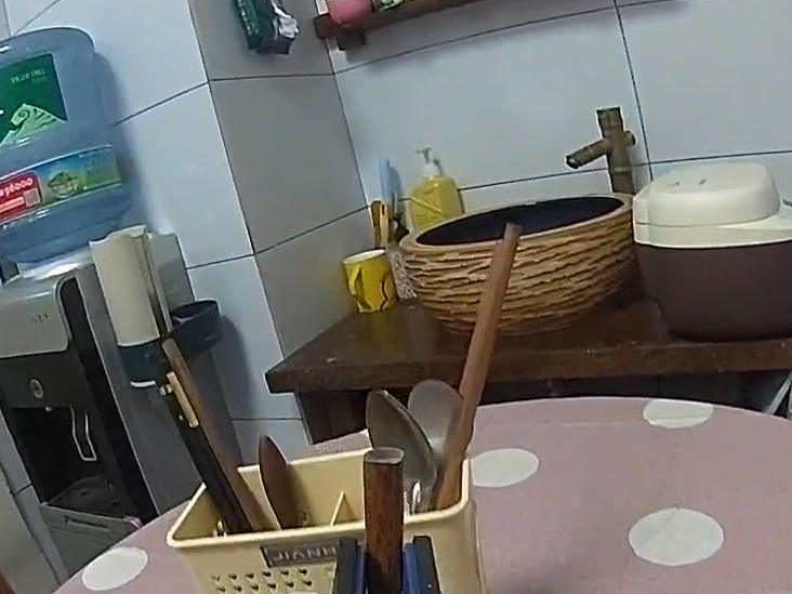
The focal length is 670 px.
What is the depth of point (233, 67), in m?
1.010
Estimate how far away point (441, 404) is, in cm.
30.6
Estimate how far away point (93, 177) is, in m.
0.976
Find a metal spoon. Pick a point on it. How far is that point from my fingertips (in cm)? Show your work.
Where the fingertips would meet: pixel (387, 572), depth ≈ 12.9 cm
Metal spoon: pixel (390, 420), depth ≈ 31.5 cm
Ahead = object depth - fingertip depth = 31.5 - 12.9 = 18.6 cm
Right of the fingertips ≈ 0.3 cm
Down from the fingertips ≈ -2.2 cm
Total distance = √(ahead² + right² + down²) = √(18.6² + 0.3² + (-2.2)²) = 18.7 cm
